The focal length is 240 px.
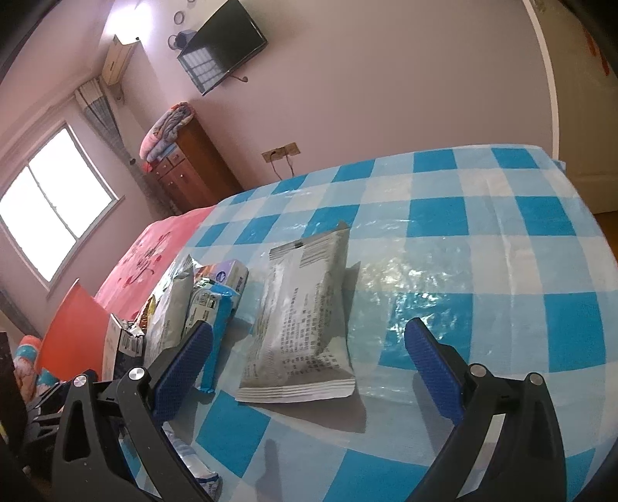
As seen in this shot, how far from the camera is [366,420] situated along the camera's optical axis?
110 mm

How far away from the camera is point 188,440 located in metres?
0.134

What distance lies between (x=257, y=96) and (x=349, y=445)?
5.605ft

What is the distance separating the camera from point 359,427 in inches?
4.28

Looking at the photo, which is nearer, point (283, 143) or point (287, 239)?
point (287, 239)

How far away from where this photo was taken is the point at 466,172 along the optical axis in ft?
0.708

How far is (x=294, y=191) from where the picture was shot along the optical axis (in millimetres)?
350

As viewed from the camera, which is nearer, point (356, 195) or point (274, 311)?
point (274, 311)

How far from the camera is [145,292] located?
0.668 metres

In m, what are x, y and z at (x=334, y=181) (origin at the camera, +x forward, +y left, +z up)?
(0.320, -0.032, 0.104)

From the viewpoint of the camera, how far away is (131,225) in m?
2.183

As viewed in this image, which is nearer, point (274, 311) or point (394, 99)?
point (274, 311)

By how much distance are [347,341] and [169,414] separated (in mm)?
120

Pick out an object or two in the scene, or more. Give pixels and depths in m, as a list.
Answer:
- blue-white wrapper [212,309]: 0.184 m
- grey packet [304,316]: 0.144 m

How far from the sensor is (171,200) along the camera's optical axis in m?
2.361

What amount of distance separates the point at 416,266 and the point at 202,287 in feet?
0.610

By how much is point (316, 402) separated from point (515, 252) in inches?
7.08

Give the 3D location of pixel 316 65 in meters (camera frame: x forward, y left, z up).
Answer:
(0.987, -0.028, 1.037)
